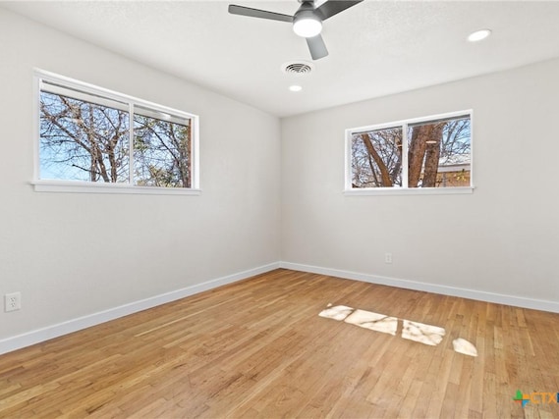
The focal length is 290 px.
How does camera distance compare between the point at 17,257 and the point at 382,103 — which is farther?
the point at 382,103

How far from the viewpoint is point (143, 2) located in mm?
2116

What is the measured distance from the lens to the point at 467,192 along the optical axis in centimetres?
337

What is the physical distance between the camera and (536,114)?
9.80ft

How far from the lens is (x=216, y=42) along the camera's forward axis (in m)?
2.61

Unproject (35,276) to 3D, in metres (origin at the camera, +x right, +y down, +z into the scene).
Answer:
(-1.94, 0.53, 2.34)

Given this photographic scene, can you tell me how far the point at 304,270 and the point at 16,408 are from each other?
3.64 meters

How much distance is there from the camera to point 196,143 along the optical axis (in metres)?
3.63

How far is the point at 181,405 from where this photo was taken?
1603mm

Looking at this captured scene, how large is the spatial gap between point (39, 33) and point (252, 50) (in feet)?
5.65

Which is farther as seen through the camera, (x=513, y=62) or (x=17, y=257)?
(x=513, y=62)

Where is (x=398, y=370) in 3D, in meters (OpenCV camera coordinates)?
(0.79, 1.07, 1.93)

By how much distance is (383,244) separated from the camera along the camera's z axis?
3.98 m

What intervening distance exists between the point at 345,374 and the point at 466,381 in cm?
74

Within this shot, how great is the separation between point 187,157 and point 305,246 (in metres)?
2.30

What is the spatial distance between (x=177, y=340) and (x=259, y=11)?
249 centimetres

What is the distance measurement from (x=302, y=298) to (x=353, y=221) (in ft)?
4.80

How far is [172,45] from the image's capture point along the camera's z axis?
267cm

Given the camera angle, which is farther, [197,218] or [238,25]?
[197,218]

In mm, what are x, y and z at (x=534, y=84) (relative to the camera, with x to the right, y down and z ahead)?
(2649, -1294, 2995)

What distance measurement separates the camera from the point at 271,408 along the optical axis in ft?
5.18

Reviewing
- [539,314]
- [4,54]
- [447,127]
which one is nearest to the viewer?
[4,54]

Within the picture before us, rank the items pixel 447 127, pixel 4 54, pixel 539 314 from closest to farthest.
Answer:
pixel 4 54 < pixel 539 314 < pixel 447 127
